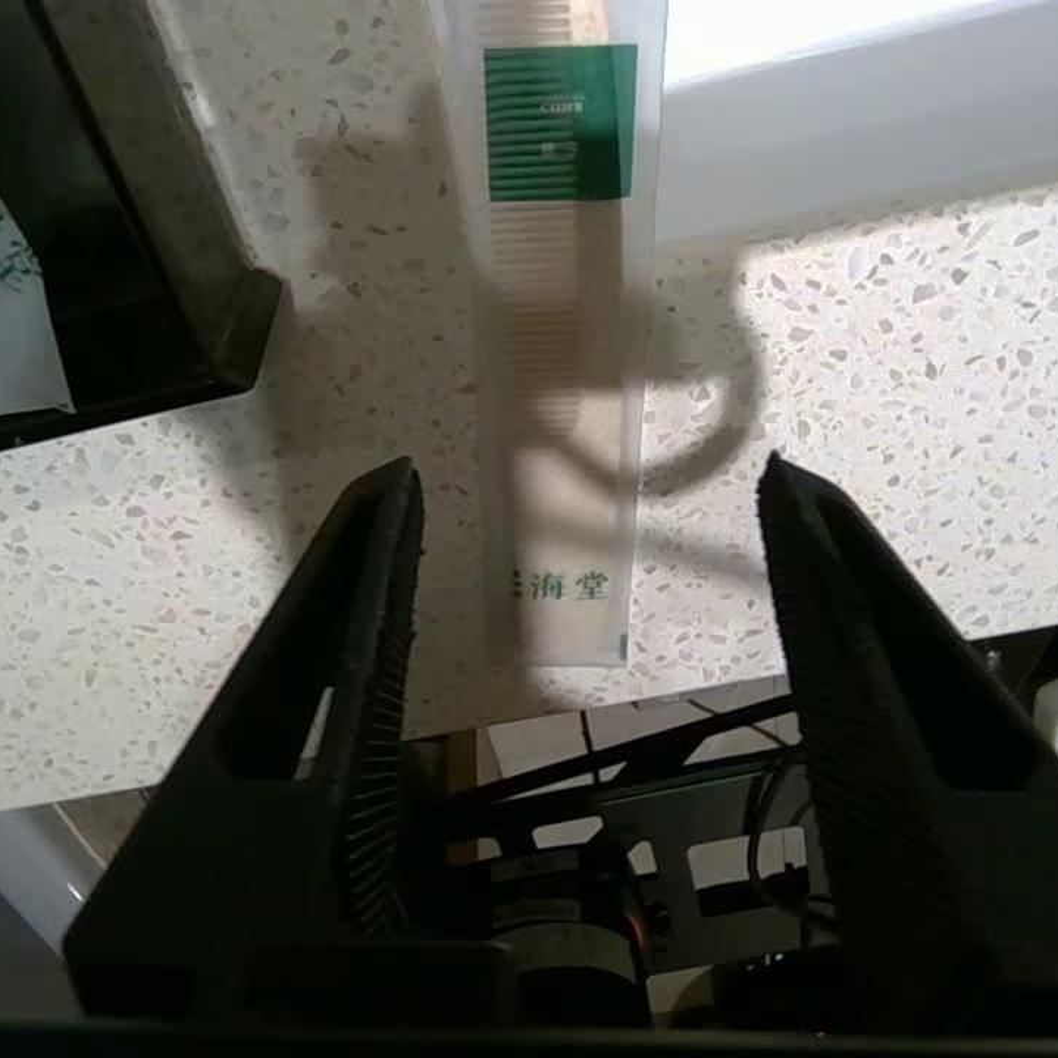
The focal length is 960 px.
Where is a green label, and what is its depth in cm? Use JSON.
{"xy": [563, 90], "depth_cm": 18.1}
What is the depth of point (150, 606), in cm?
25.2
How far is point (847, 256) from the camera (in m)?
0.205
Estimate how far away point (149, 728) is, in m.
0.278
